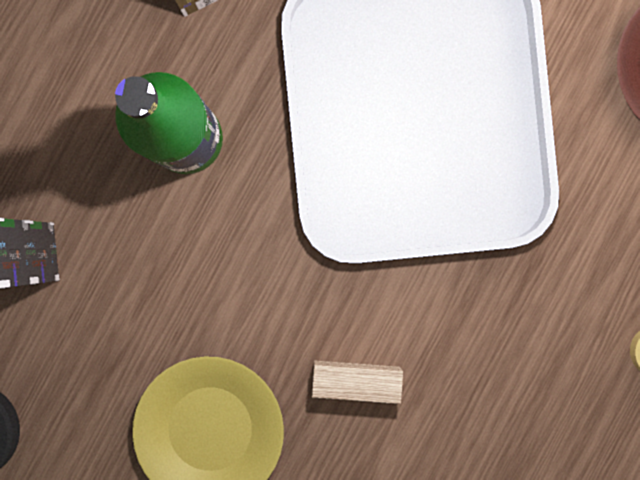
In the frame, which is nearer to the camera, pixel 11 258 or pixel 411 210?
pixel 11 258

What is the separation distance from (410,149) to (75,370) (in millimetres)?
422

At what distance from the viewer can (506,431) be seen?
107.0 centimetres

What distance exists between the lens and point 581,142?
3.515ft

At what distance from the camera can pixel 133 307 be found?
3.512ft

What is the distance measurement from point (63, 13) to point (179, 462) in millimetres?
487

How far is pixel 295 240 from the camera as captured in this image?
1071mm

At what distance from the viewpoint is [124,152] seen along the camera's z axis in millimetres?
1071

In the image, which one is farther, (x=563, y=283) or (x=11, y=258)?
(x=563, y=283)

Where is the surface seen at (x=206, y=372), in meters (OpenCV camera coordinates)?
(-0.118, 0.138, 1.057)

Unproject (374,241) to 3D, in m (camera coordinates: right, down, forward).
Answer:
(0.057, 0.002, 1.068)

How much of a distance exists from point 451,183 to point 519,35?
0.171m

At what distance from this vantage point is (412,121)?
106.9cm

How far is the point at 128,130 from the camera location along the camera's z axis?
0.860 m

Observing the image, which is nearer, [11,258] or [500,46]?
[11,258]

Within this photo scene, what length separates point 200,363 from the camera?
1.051 metres

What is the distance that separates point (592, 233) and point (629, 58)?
18.5cm
